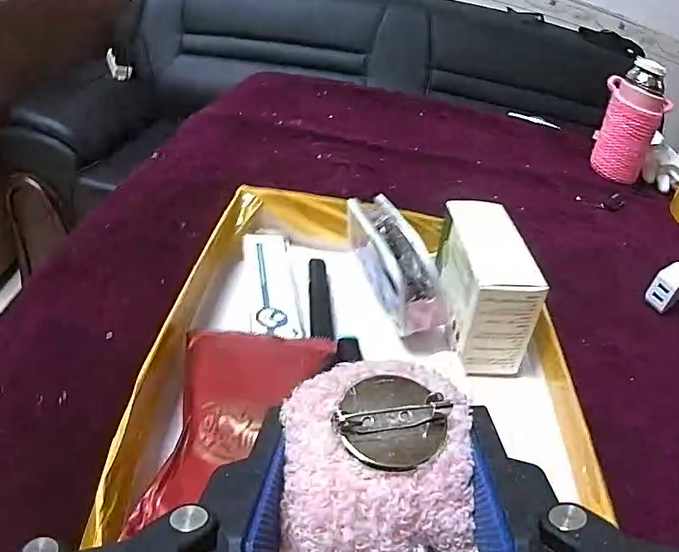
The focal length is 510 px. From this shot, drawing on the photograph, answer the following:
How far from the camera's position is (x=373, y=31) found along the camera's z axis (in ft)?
4.813

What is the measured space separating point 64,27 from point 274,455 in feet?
5.389

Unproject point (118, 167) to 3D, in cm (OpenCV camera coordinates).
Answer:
(-57.5, -28.2, 121.8)

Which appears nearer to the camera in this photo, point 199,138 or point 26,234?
point 199,138

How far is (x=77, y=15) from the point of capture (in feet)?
4.279

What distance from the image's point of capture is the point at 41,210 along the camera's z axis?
1223 mm

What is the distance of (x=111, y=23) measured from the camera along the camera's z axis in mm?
1508

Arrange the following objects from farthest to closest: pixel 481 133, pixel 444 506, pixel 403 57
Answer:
1. pixel 403 57
2. pixel 481 133
3. pixel 444 506

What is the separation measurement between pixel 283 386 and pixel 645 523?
0.224 meters

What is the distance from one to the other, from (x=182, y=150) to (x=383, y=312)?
298 mm

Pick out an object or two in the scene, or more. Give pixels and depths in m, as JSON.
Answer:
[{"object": "gold-rimmed tray", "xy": [580, 433], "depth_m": 0.235}, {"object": "fluffy pink brooch", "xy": [380, 476], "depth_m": 0.093}, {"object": "red packet", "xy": [222, 394], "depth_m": 0.225}, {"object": "white box", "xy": [492, 273], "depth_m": 0.281}]

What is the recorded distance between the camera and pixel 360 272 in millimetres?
382

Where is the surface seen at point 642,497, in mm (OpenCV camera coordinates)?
(182, 135, 248)

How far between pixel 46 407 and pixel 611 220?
59.5cm

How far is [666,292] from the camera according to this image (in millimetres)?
396

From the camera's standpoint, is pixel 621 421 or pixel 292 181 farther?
pixel 292 181

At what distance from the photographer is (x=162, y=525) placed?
0.243 ft

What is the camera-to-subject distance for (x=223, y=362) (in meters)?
0.245
